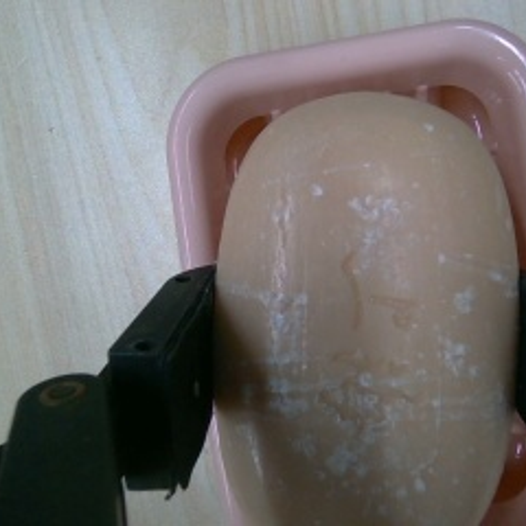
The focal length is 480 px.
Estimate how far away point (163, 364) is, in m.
0.07
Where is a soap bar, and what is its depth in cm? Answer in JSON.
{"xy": [367, 314], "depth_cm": 7.2}
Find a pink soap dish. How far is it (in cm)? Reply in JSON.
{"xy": [459, 64], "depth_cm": 10.1}
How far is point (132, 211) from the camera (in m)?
0.14
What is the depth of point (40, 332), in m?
0.14
